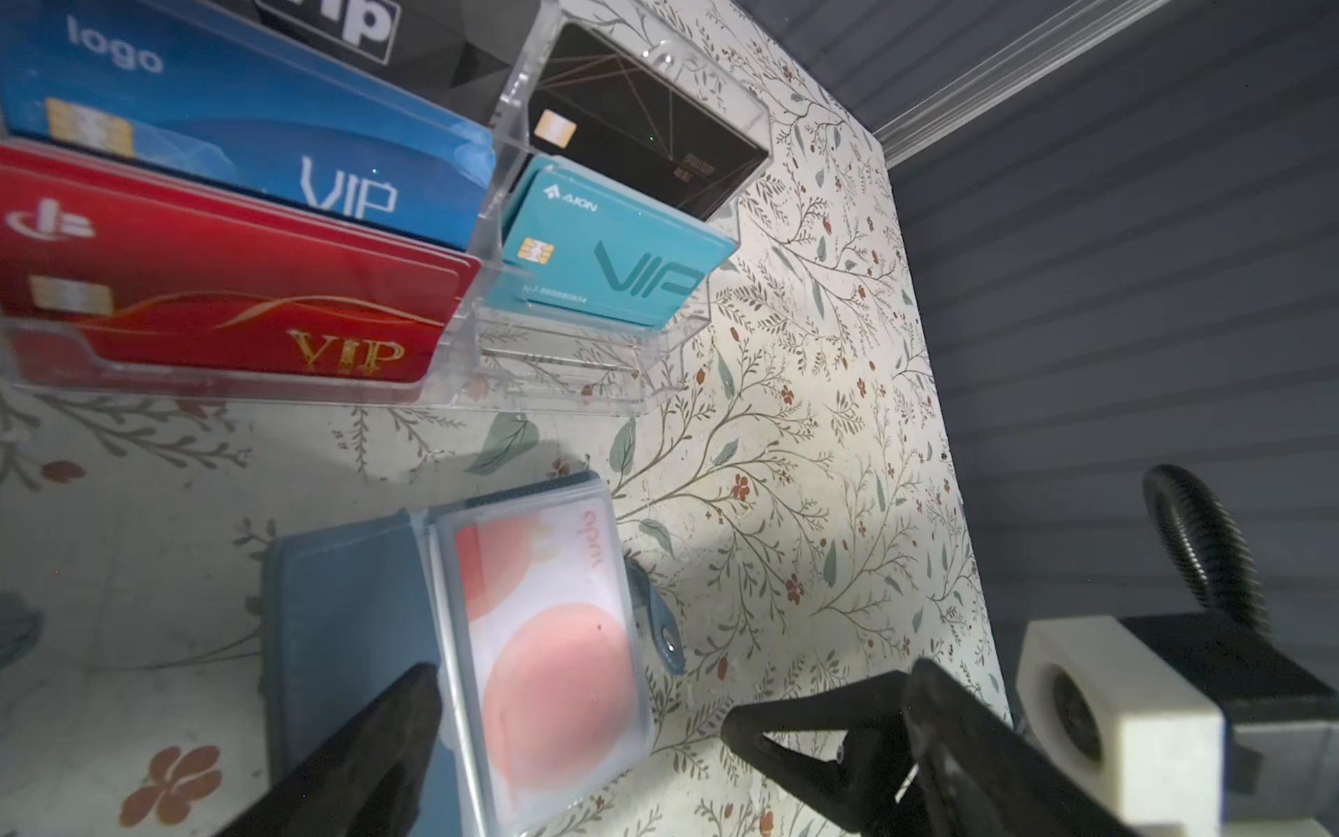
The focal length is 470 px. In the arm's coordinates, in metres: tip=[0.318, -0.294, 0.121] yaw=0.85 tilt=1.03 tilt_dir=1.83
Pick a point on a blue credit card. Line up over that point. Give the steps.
Blue credit card: pixel (160, 82)
Spot straight below the gripper: (493, 655)
Offset right in the picture ≈ -0.097 m
Offset up in the picture ≈ 0.106 m
Picture right, in the arm's axes = (cos(yaw), sin(yaw)) = (cos(0.85), sin(0.85)) = (0.660, 0.751)
Picture up, in the arm's axes = (-sin(yaw), cos(yaw)) = (-0.751, 0.660)
Move = offset right * picture right + offset up * picture up = -0.097 * (0.660, 0.751) + 0.106 * (-0.751, 0.660) = (-0.144, -0.003) m
Goal = tip + move = (0.318, -0.294) + (-0.144, -0.003) = (0.174, -0.297) m
Length of the move = sqrt((-0.144)^2 + (-0.003)^2) = 0.144 m
Lined up already (within 0.02 m)? 0.144 >= 0.02, so no
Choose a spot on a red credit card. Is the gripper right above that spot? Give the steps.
Red credit card: pixel (188, 274)
Spot straight below the gripper: (493, 655)
Offset right in the picture ≈ -0.089 m
Offset up in the picture ≈ 0.083 m
Picture right, in the arm's axes = (cos(yaw), sin(yaw)) = (cos(0.85), sin(0.85)) = (0.660, 0.751)
Picture up, in the arm's axes = (-sin(yaw), cos(yaw)) = (-0.751, 0.660)
Move = offset right * picture right + offset up * picture up = -0.089 * (0.660, 0.751) + 0.083 * (-0.751, 0.660) = (-0.121, -0.012) m
Goal = tip + move = (0.318, -0.294) + (-0.121, -0.012) = (0.197, -0.306) m
Length of the move = sqrt((-0.121)^2 + (-0.012)^2) = 0.122 m
Lined up (within 0.02 m)? 0.122 >= 0.02, so no
